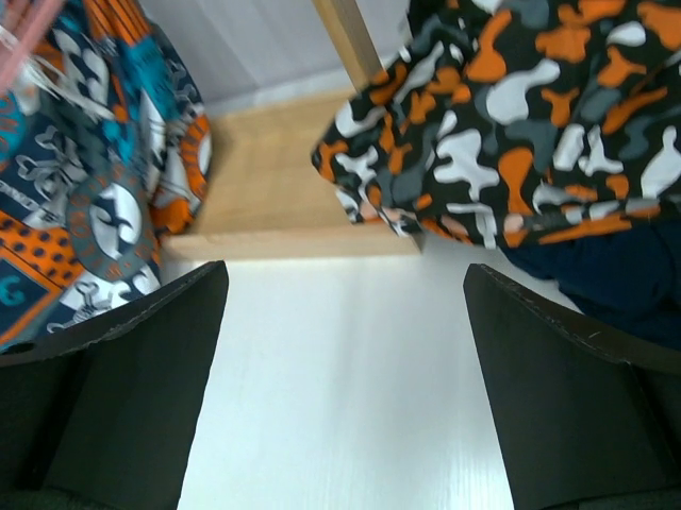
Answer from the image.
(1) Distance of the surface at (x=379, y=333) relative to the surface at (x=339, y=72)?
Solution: approx. 433 millimeters
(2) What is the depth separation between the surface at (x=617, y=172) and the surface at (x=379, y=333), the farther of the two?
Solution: approx. 213 millimeters
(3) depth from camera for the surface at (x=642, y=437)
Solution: approx. 62 millimeters
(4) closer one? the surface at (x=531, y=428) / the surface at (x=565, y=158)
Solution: the surface at (x=531, y=428)
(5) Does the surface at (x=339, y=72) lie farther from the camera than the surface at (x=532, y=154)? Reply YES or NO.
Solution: YES
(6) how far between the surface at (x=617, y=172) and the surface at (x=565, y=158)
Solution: approx. 34 millimeters
